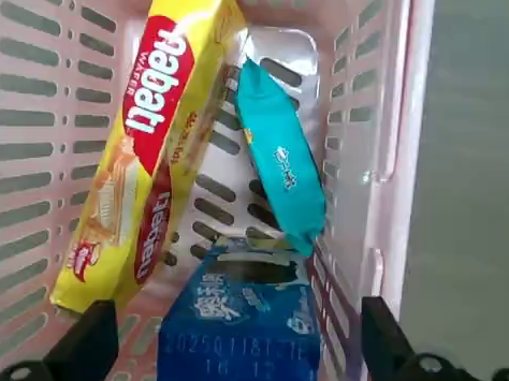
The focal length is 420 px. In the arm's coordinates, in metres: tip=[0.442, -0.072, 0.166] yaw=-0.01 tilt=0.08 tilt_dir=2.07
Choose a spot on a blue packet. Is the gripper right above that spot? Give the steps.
Blue packet: at (237, 340)
Spot straight below the gripper: (263, 216)
Error right in the image ≈ -0.001 m
Error up in the image ≈ -0.009 m
Image right, in the arm's axes = (cos(yaw), sin(yaw)) = (cos(-0.01), sin(-0.01)) = (1.000, -0.010)
Image up, in the arm's axes = (-sin(yaw), cos(yaw)) = (0.010, 1.000)
Move = error right × image right + error up × image up = -0.001 × (1.000, -0.010) + (-0.009) × (0.010, 1.000) = (-0.001, -0.009) m
New position = tip + move = (0.442, -0.072) + (-0.001, -0.009) = (0.441, -0.081) m
Distance to move = √((-0.001)² + (-0.009)²) = 0.009 m
Lined up (within 0.02 m)? 0.009 < 0.02, so yes
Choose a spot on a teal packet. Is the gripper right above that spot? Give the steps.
Teal packet: at (280, 159)
Spot straight below the gripper: (263, 216)
Error right in the image ≈ 0.014 m
Error up in the image ≈ 0.047 m
Image right, in the arm's axes = (cos(yaw), sin(yaw)) = (cos(-0.01), sin(-0.01)) = (1.000, -0.010)
Image up, in the arm's axes = (-sin(yaw), cos(yaw)) = (0.010, 1.000)
Move = error right × image right + error up × image up = 0.014 × (1.000, -0.010) + 0.047 × (0.010, 1.000) = (0.014, 0.047) m
New position = tip + move = (0.442, -0.072) + (0.014, 0.047) = (0.456, -0.025) m
Distance to move = √(0.014² + 0.047²) = 0.049 m
Lined up (within 0.02 m)? 0.049 ≥ 0.02, so no
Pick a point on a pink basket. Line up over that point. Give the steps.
Pink basket: at (409, 57)
Spot straight below the gripper: (263, 216)
Error right in the image ≈ 0.063 m
Error up in the image ≈ 0.092 m
Image right, in the arm's axes = (cos(yaw), sin(yaw)) = (cos(-0.01), sin(-0.01)) = (1.000, -0.010)
Image up, in the arm's axes = (-sin(yaw), cos(yaw)) = (0.010, 1.000)
Move = error right × image right + error up × image up = 0.063 × (1.000, -0.010) + 0.092 × (0.010, 1.000) = (0.064, 0.091) m
New position = tip + move = (0.442, -0.072) + (0.064, 0.091) = (0.506, 0.019) m
Distance to move = √(0.064² + 0.091²) = 0.111 m
Lined up already (within 0.02 m)? 0.111 ≥ 0.02, so no
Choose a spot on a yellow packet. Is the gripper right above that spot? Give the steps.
Yellow packet: at (151, 137)
Spot straight below the gripper: (263, 216)
Error right in the image ≈ -0.055 m
Error up in the image ≈ 0.061 m
Image right, in the arm's axes = (cos(yaw), sin(yaw)) = (cos(-0.01), sin(-0.01)) = (1.000, -0.010)
Image up, in the arm's axes = (-sin(yaw), cos(yaw)) = (0.010, 1.000)
Move = error right × image right + error up × image up = -0.055 × (1.000, -0.010) + 0.061 × (0.010, 1.000) = (-0.054, 0.062) m
New position = tip + move = (0.442, -0.072) + (-0.054, 0.062) = (0.388, -0.010) m
Distance to move = √((-0.054)² + 0.062²) = 0.082 m
Lined up (within 0.02 m)? 0.082 ≥ 0.02, so no
